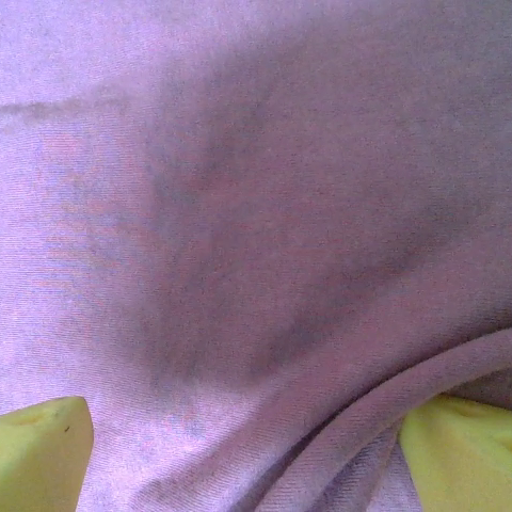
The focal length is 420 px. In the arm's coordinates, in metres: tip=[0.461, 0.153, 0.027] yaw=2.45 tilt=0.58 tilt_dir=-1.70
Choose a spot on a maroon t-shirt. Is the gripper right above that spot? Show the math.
Maroon t-shirt: at (219, 212)
Spot straight below the gripper: (261, 401)
Gap right in the picture ≈ -0.010 m
Gap up in the picture ≈ 0.048 m
Picture right, in the arm's axes = (cos(yaw), sin(yaw)) = (cos(2.45), sin(2.45)) = (-0.770, 0.638)
Picture up, in the arm's axes = (-sin(yaw), cos(yaw)) = (-0.638, -0.770)
Move = gap right × picture right + gap up × picture up = -0.010 × (-0.770, 0.638) + 0.048 × (-0.638, -0.770) = (-0.023, -0.043) m
Target = tip + move = (0.461, 0.153) + (-0.023, -0.043) = (0.438, 0.110) m
Distance to move = √((-0.023)² + (-0.043)²) = 0.049 m
Lined up (within 0.02 m)? 0.049 ≥ 0.02, so no
